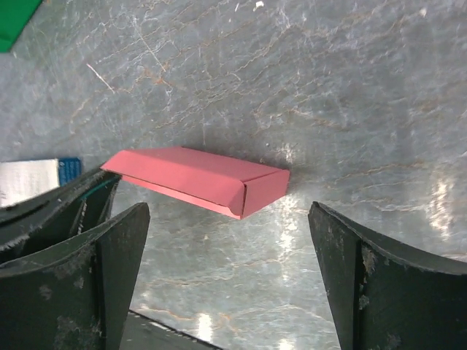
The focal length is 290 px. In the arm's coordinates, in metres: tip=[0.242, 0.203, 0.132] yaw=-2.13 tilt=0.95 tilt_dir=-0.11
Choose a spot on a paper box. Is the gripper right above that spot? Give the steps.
Paper box: pixel (234, 187)
Going straight down, the gripper lands at: (298, 188)
Gap right in the image ≈ -0.016 m
Gap up in the image ≈ 0.008 m
Image right, in the arm's axes = (cos(yaw), sin(yaw)) = (cos(-2.13), sin(-2.13)) = (-0.531, -0.848)
Image up, in the arm's axes = (-sin(yaw), cos(yaw)) = (0.848, -0.531)
Move = gap right × image right + gap up × image up = -0.016 × (-0.531, -0.848) + 0.008 × (0.848, -0.531) = (0.015, 0.009) m
New position = tip + move = (0.242, 0.203) + (0.015, 0.009) = (0.257, 0.212) m
Length of the move = √(0.015² + 0.009²) = 0.017 m
Lined up (within 0.02 m)? 0.017 < 0.02, so yes
